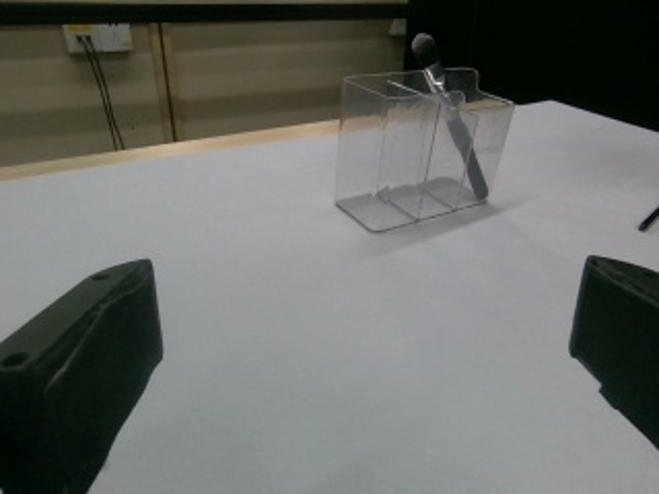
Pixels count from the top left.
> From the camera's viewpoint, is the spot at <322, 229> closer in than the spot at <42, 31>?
Yes.
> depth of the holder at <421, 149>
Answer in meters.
0.313
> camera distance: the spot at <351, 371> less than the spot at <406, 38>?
Yes.
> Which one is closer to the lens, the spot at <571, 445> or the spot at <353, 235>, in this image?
spot at <571, 445>
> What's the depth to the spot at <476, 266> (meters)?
0.305
